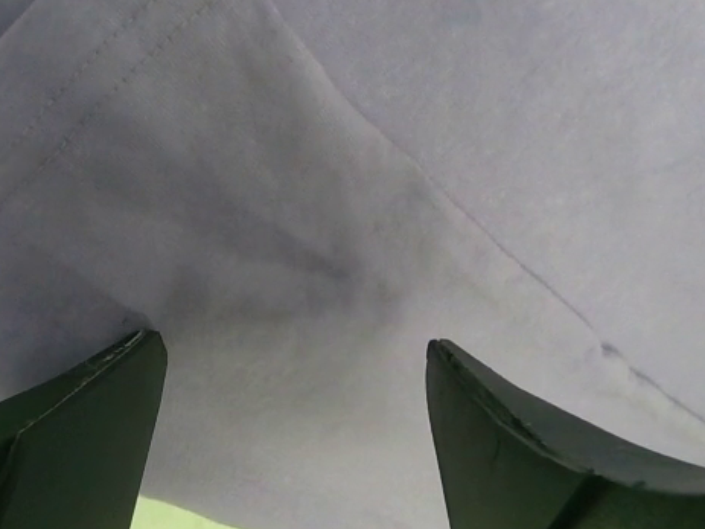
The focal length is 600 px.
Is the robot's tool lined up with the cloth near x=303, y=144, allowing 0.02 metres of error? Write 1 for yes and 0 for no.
0
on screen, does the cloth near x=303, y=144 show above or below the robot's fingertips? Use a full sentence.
In the image, the cloth near x=303, y=144 is above the robot's fingertips.
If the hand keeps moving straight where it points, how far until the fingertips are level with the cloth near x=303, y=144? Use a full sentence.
Along the gripper's pointing direction, the cloth near x=303, y=144 lies ahead of the fingertips by 1.2 inches.
